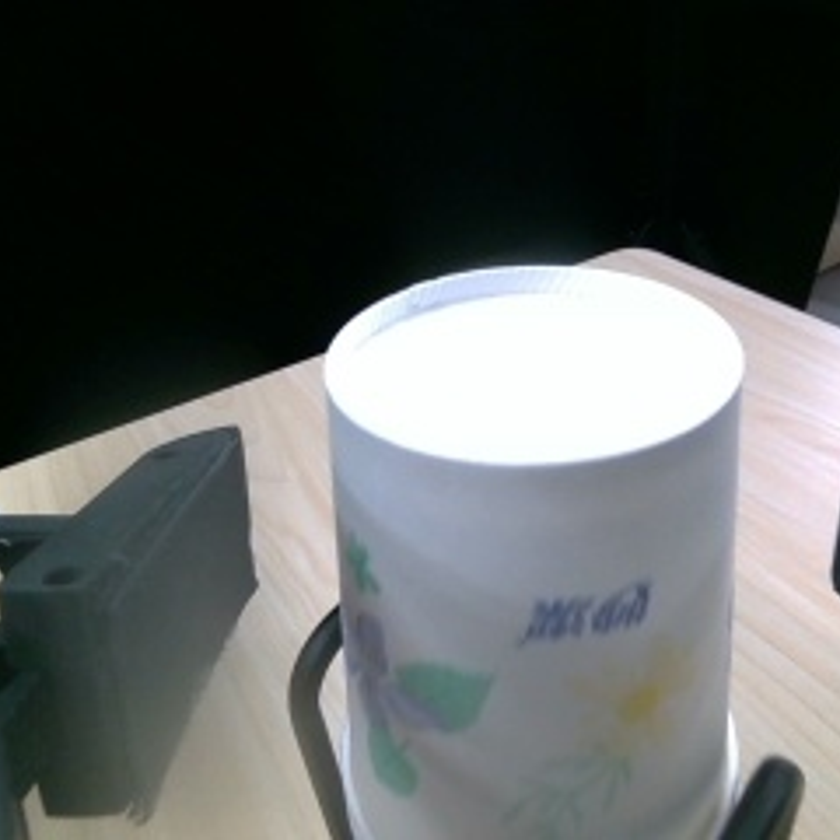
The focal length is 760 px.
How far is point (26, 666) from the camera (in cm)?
6.5
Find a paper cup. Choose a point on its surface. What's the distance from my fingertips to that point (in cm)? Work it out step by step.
Where the fingertips would meet: pixel (534, 463), depth ≈ 11.2 cm
Paper cup: pixel (533, 379), depth ≈ 9.2 cm
Ahead = object depth - fingertip depth = 9.2 - 11.2 = -2.0 cm
Right of the fingertips ≈ -0.2 cm
Down from the fingertips ≈ -1.1 cm
Total distance = √(ahead² + right² + down²) = √((-2.0)² + (-0.2)² + (-1.1)²) = 2.3 cm
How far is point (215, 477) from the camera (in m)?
0.09
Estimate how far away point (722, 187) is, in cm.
143.2
